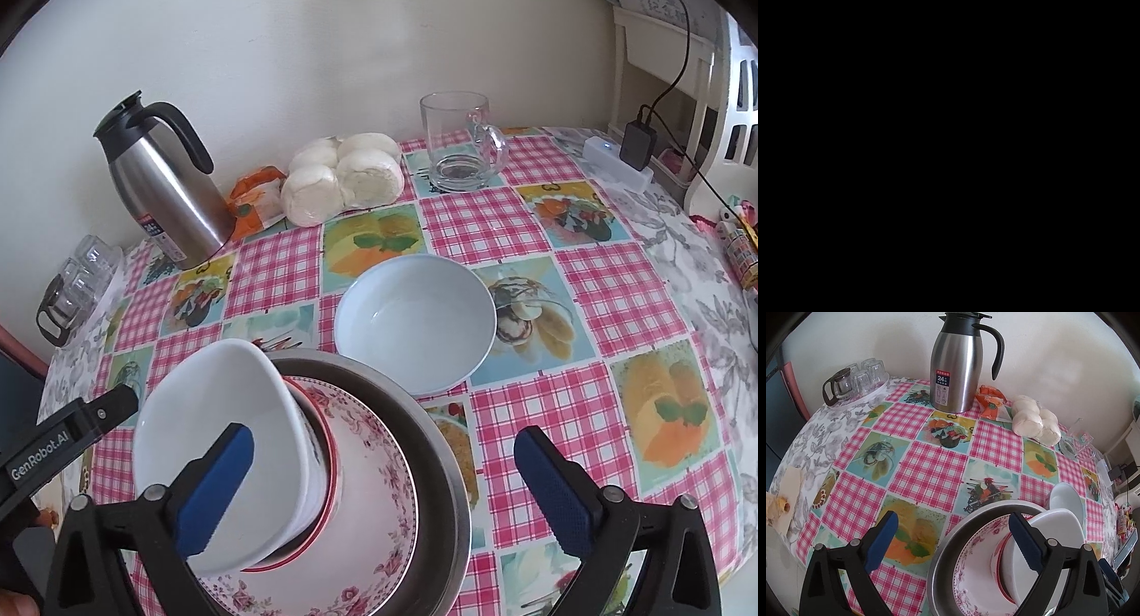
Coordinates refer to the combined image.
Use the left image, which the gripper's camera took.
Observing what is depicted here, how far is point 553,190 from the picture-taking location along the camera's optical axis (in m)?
0.339

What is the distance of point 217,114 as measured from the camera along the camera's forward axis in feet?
1.354

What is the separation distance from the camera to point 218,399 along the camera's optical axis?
0.146 meters

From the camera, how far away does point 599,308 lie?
0.241 metres

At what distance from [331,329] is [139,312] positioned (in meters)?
0.350

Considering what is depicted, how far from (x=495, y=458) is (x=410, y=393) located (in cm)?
8.4

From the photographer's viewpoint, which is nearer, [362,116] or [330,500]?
[330,500]

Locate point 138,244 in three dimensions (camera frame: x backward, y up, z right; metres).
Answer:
(-0.542, 0.155, -0.535)

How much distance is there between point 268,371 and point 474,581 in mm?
197

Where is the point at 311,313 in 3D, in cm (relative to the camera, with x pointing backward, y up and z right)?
(-31.0, -0.5, -6.7)

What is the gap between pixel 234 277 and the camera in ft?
1.218

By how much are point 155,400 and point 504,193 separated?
1.322 ft

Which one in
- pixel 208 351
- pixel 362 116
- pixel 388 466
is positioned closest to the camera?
pixel 208 351

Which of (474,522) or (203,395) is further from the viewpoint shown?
(474,522)

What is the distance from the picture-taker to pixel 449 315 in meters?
0.238

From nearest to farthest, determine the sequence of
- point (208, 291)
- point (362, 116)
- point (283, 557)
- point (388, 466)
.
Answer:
point (283, 557) < point (388, 466) < point (208, 291) < point (362, 116)

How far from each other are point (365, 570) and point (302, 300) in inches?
10.14

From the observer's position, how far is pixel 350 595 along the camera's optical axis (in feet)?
0.427

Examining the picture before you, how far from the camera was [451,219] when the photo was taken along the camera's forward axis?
1.110 ft

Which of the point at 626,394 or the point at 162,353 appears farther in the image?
the point at 162,353

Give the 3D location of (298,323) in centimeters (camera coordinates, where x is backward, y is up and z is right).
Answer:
(-30.7, -1.5, -8.0)

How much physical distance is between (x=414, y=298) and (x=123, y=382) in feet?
1.342

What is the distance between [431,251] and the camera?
318mm
